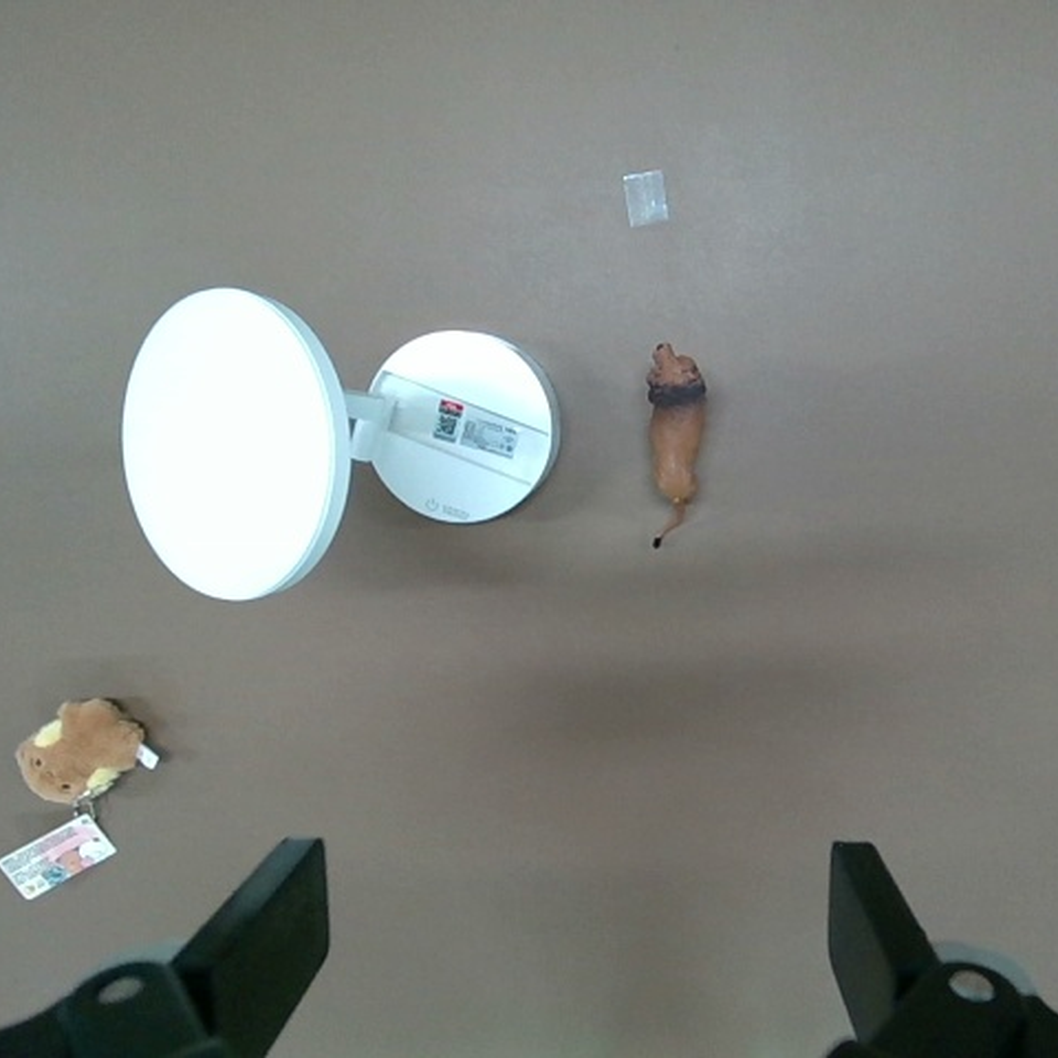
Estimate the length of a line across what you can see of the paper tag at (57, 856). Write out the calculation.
Actual size ≈ 8.2 cm
Endpoints: (11, 884), (102, 830)
Size in pixels = √((102 − 11)² + (884 − 830)²) = 106 px
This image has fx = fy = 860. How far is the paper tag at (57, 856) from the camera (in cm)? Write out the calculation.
Depth = focal length × actual size / size in pixels = 860 × 8.2 / 106 = 66.5 cm
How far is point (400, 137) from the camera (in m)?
0.520
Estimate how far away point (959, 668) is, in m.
0.561
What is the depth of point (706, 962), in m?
0.614
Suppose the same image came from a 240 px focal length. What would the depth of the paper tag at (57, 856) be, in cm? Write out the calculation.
Depth = focal length × actual size / size in pixels = 240 × 8.2 / 106 = 18.6 cm
